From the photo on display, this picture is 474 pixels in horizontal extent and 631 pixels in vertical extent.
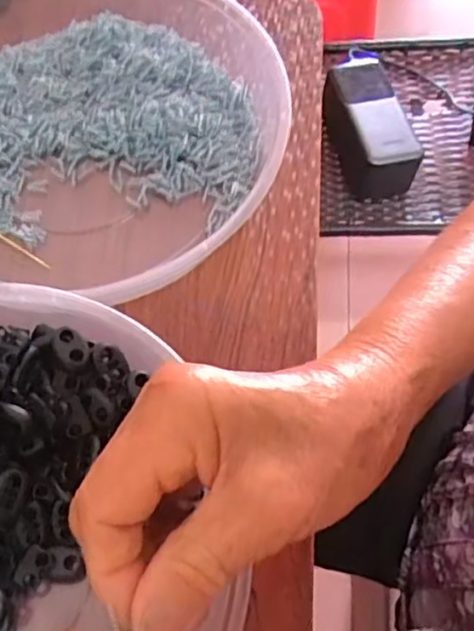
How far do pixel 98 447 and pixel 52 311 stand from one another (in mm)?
68

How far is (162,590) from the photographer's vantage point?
177 mm

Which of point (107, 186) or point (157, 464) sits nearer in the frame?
point (157, 464)

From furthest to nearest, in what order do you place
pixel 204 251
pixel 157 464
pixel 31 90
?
pixel 31 90, pixel 204 251, pixel 157 464

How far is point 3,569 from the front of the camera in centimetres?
24.5

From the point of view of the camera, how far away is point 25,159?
37.1 cm

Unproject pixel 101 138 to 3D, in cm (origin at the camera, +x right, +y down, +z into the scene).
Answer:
(-8.0, -10.3, 37.6)

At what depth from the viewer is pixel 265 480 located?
176mm

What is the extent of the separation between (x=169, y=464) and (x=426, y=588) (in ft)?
0.716

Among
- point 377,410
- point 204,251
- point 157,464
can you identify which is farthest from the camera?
point 204,251

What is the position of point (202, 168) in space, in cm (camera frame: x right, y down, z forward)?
(-2.1, -8.1, 36.6)

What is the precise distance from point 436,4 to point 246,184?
195.6 cm

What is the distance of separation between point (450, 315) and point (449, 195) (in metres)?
0.441

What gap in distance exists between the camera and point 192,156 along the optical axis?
1.209ft

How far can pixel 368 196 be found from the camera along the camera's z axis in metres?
0.636

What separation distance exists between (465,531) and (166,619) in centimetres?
18.7

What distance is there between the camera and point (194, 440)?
0.174 metres

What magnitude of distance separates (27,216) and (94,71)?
4.37 inches

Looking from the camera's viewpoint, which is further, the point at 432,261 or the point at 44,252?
the point at 44,252

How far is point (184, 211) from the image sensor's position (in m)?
0.360

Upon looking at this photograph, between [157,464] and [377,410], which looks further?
[377,410]

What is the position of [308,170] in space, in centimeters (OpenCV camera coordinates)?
(3.9, -8.0, 37.1)

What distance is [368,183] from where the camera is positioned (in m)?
0.633
